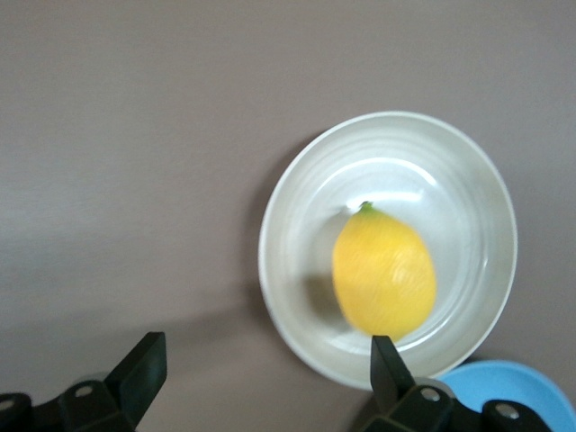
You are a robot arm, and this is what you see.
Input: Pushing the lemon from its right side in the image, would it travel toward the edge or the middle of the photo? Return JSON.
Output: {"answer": "the middle"}
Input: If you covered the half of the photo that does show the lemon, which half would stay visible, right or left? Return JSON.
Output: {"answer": "left"}
